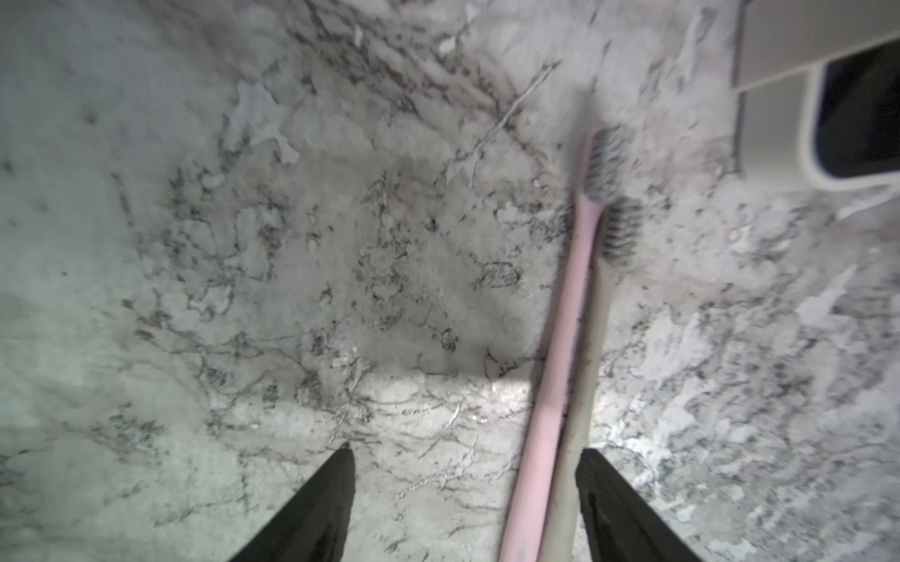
For alignment with the grey toothbrush at pixel (591, 351), how should the TCP move sideways and vertically in the tool frame? Use mm. Number only. Use signs: + is right and down.
(44, -22)
Does aligning the hand with the pink toothbrush at pixel (559, 351) involve moving right? Answer yes or no.
yes
What is the up/down distance the TCP must travel in the tool frame to align with the pink toothbrush at pixel (559, 351)? Use mm. Number only. Use signs: + is down.
-21
What's the camera depth reading for the grey toothbrush at pixel (591, 351)? Use mm. Number only.
107
